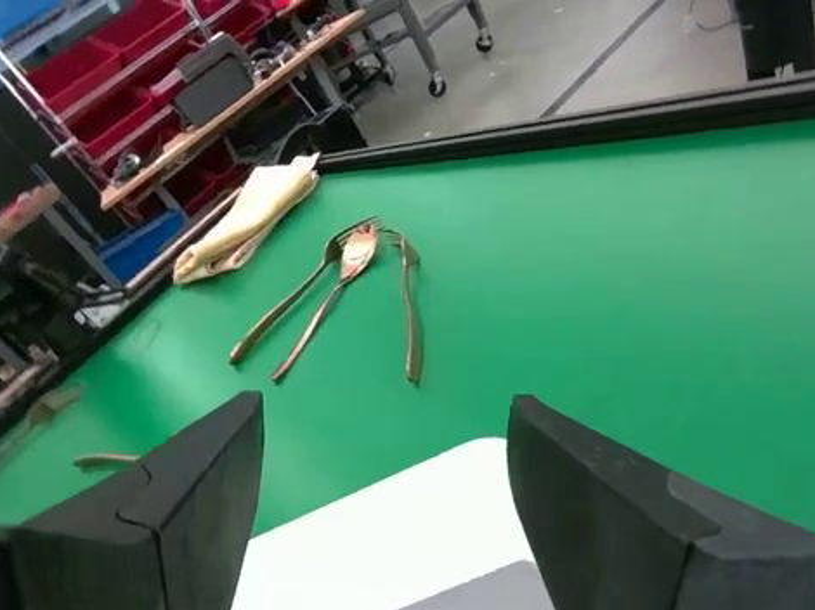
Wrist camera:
1. Is the thin copper handle at (335, 293) still farther away than 0.14 meters along the line the tool tip is pointing?
A: No B: Yes
B
2. How far do the fingertips need to slide left or right to match up with the thin copper handle at (335, 293)?
Left by 0.008 meters
3. After going 0.2 meters forward, am I still short of the utensil at (335, 245)?
A: No B: Yes
B
